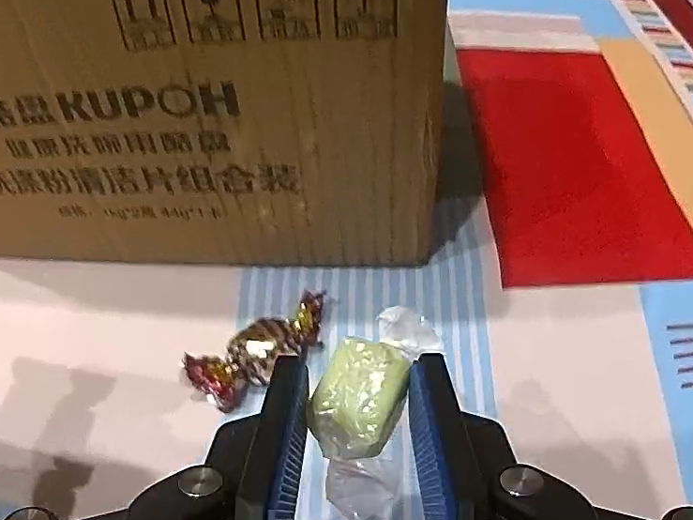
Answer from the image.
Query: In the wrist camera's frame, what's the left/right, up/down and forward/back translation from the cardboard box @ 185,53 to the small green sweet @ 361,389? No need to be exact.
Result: right 5 centimetres; down 8 centimetres; back 4 centimetres
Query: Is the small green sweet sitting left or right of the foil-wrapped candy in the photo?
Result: right
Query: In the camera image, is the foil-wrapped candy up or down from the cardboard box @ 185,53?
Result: down
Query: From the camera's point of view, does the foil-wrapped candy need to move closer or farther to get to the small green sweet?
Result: closer
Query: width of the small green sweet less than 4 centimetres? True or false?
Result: true
